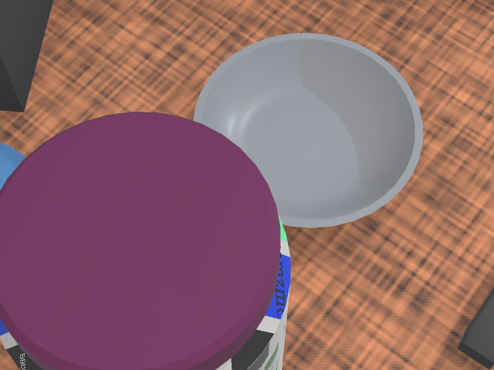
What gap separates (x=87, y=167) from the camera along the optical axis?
218 millimetres

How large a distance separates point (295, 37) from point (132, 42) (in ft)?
0.237

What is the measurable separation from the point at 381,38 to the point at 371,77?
3.3cm

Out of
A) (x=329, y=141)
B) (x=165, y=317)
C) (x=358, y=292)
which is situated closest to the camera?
(x=165, y=317)

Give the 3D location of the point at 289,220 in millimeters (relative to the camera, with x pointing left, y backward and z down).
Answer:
(-15, -321, 13)

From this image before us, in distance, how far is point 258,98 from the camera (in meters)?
0.362

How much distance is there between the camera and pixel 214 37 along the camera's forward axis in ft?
1.257

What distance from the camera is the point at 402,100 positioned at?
34.8cm

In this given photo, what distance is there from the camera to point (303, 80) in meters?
0.365

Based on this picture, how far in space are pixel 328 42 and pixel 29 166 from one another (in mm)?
174

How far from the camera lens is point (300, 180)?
0.345 metres

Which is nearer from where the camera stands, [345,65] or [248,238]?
[248,238]

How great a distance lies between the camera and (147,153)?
220mm

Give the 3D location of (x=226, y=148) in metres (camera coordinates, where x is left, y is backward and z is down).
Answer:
(0.005, -0.221, -0.009)

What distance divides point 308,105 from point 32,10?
0.119 m

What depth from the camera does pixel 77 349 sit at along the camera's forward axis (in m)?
0.196

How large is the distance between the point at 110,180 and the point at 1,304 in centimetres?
3.9

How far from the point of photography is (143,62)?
1.237ft

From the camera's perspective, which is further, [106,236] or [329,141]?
[329,141]

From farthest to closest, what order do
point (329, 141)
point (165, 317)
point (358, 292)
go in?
point (329, 141)
point (358, 292)
point (165, 317)

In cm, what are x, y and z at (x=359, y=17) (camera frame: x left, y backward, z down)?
(-4.9, -38.8, -7.3)

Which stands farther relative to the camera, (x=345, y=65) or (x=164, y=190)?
(x=345, y=65)

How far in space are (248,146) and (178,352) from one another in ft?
0.543
